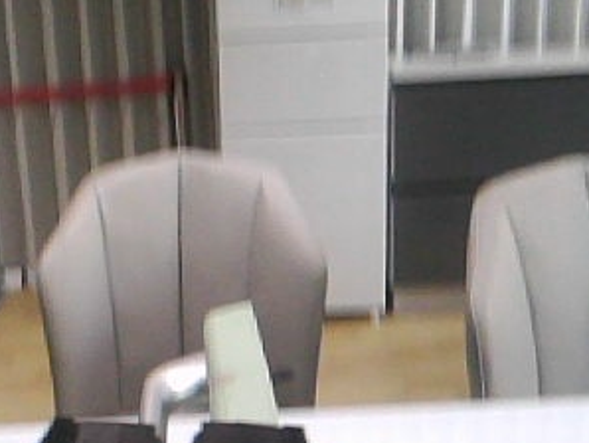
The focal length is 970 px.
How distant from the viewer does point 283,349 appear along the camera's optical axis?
162.2 centimetres

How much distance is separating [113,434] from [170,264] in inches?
63.01

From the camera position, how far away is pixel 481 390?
54.71 inches

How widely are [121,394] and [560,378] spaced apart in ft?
2.38

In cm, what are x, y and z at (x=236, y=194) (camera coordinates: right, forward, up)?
(-10.1, 169.1, 4.7)

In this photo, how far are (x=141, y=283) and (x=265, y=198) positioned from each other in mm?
263

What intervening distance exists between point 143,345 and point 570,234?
72.3 centimetres

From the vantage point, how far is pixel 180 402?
1.707 feet

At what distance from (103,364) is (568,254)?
2.529 ft

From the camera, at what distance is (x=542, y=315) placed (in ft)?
4.83

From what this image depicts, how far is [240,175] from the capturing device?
171.1 cm

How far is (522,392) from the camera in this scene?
143.1cm

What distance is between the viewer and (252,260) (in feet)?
5.46

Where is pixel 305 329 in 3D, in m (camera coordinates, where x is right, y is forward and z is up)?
(0.018, 1.599, -0.177)

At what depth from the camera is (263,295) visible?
5.409ft

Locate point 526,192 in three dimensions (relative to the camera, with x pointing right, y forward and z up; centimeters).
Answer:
(34.1, 149.8, 4.1)

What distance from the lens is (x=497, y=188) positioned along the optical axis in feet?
4.92
